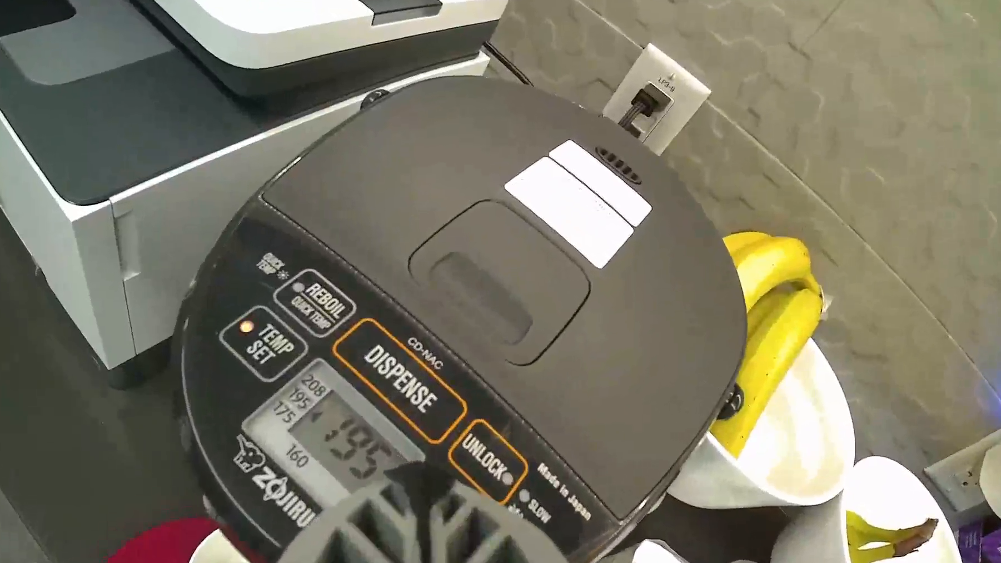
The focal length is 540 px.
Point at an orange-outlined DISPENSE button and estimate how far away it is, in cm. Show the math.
Position in the image: (415, 392)
Edges: (347, 330), (453, 427)
Size in pixels = sqrt((453 - 347)**2 + (427 - 330)**2) = 144 px
Actual size ~ 4.4 cm
Depth = focal length * actual size / size in pixels = 540 * 4.4 / 144 = 16.5 cm
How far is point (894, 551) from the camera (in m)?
0.338
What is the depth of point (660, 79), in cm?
48.8
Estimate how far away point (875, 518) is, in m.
0.458
